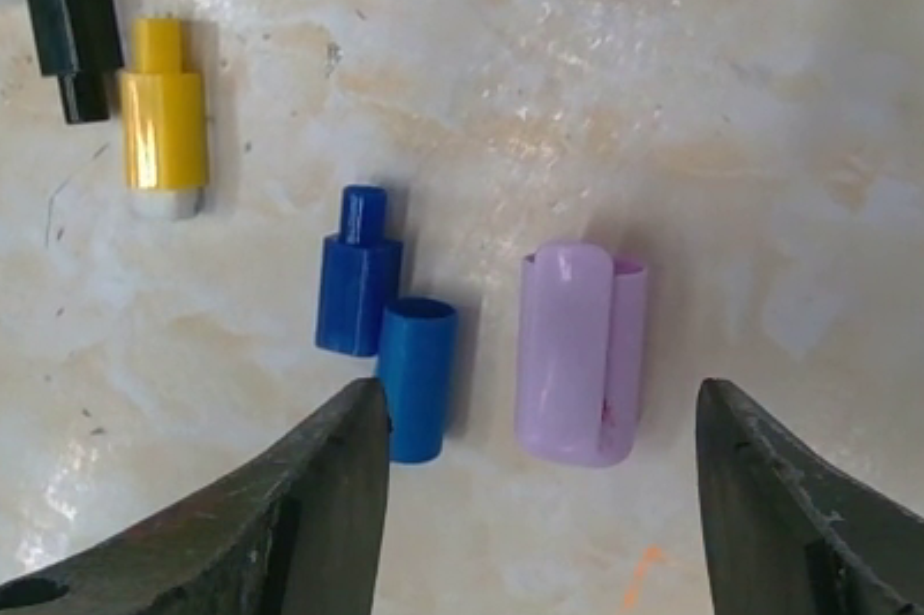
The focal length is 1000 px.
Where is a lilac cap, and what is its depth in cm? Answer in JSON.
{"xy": [586, 291], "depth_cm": 18.1}
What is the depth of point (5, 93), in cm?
22.3
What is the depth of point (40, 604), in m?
0.070
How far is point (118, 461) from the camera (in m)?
0.236
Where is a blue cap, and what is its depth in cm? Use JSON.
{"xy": [362, 256], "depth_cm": 19.6}
